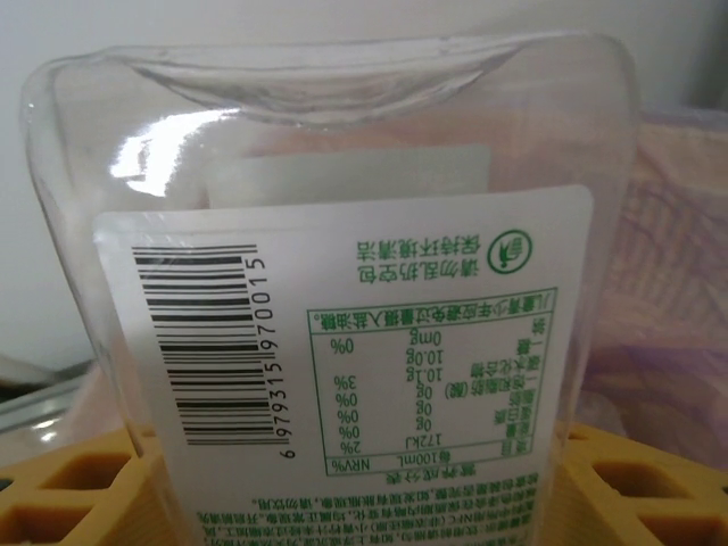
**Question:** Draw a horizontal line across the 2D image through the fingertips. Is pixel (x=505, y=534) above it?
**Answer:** No.

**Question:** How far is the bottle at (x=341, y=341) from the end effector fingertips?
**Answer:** 1.9 inches away.

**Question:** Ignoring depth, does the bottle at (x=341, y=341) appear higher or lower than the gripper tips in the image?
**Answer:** In the image, the bottle at (x=341, y=341) appears higher than the gripper tips.

